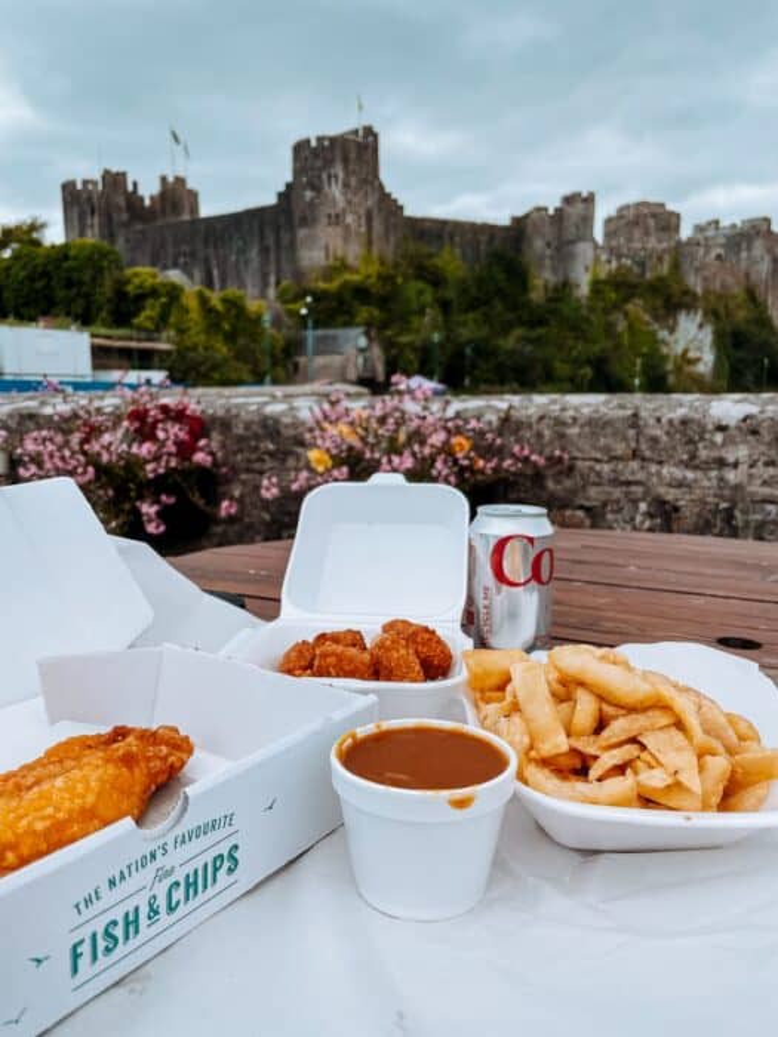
Say the depth of pixel <131, 803>. (in cm) Use a full sentence. From the lens, pixel <131, 803> is about 59.9cm away.
Say the depth of the white tray of chips. (in cm) Use a full sentence. From the lens, the white tray of chips is about 59.7cm away.
Say the depth of pixel <14, 705>. (in cm) Use a full sentence. From the lens, pixel <14, 705> is about 78.6cm away.
Say the depth of the coca-cola can seen at <510, 577>. (in cm) Use a full sentence. From the lens, the coca-cola can seen at <510, 577> is about 89.2cm away.
Say the depth of the polystyrene cup. (in cm) Use a full sentence. From the lens, the polystyrene cup is about 57.7cm away.
Say the depth of pixel <71, 859>. (in cm) Use a full sentence. From the lens, pixel <71, 859> is about 52.3cm away.
Let me know the depth of pixel <723, 785>. (in cm) Use a full sentence. The camera sees pixel <723, 785> at a depth of 62.9cm.
